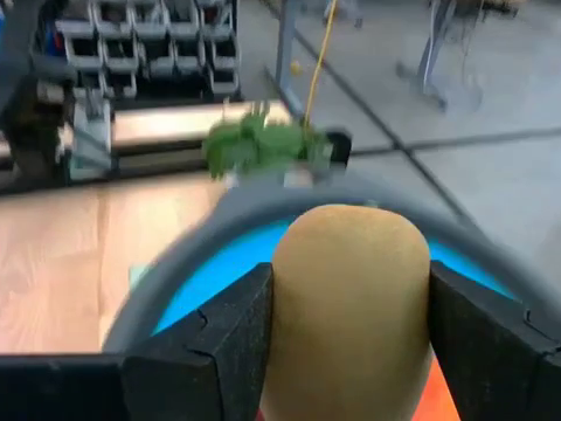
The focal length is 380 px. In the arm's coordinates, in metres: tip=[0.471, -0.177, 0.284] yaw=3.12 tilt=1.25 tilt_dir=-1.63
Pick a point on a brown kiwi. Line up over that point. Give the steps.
Brown kiwi: at (351, 305)
Spot straight below the gripper: (345, 277)
Gap right in the image ≈ -0.002 m
Gap up in the image ≈ -0.017 m
Image right, in the arm's axes = (cos(yaw), sin(yaw)) = (cos(3.12), sin(3.12)) = (-1.000, 0.022)
Image up, in the arm's axes = (-sin(yaw), cos(yaw)) = (-0.022, -1.000)
Move = gap right × image right + gap up × image up = -0.002 × (-1.000, 0.022) + (-0.017) × (-0.022, -1.000) = (0.002, 0.017) m
Target = tip + move = (0.471, -0.177) + (0.002, 0.017) = (0.473, -0.160) m
Length of the move = √(0.002² + 0.017²) = 0.017 m
Lined up before the move (within 0.02 m)? 0.017 < 0.02, so yes
